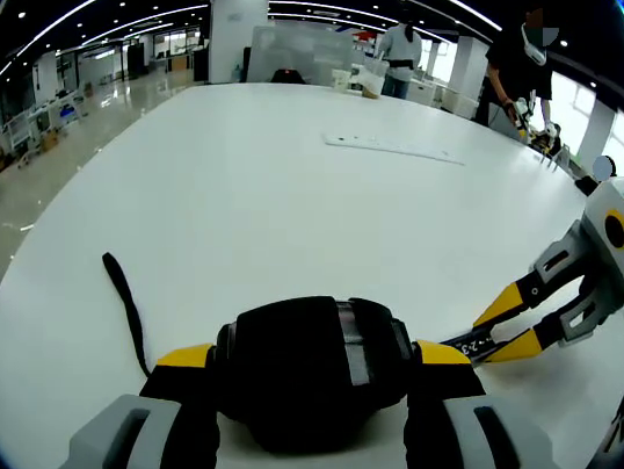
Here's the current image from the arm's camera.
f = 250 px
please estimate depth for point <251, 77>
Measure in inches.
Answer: 36.1 in
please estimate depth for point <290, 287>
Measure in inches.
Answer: 7.5 in
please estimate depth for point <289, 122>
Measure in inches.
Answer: 18.6 in
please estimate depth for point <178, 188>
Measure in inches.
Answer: 10.6 in
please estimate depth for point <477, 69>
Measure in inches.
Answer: 154.5 in
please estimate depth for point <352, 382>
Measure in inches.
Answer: 2.7 in
